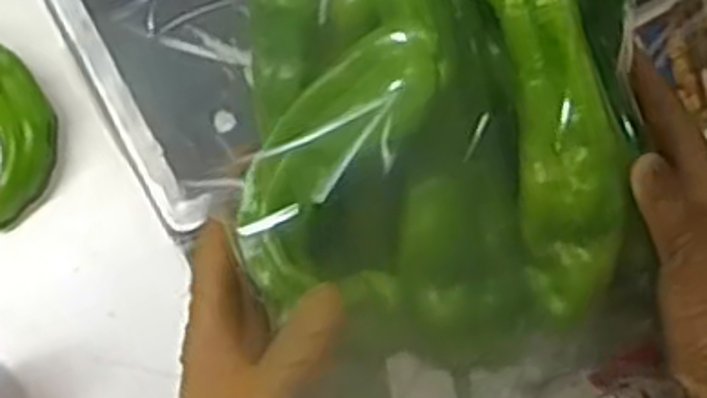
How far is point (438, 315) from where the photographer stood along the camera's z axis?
427 millimetres

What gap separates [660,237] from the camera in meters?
0.423

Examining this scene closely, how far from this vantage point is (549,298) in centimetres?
43.3

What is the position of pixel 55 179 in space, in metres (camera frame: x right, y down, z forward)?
(-0.173, -0.012, 0.648)

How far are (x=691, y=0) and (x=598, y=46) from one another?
0.184 meters

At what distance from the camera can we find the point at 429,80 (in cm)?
38.2

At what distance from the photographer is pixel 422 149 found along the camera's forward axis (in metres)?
0.417

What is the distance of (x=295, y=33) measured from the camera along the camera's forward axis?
0.414 metres

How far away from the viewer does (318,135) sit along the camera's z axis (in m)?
0.396

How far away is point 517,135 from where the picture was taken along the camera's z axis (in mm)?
422

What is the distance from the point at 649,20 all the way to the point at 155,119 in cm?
27.1

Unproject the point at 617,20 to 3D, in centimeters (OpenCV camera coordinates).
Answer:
(10.8, -7.3, 44.1)

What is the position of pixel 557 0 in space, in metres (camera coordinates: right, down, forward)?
(0.075, -0.073, 0.398)

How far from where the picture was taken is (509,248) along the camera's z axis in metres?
0.427
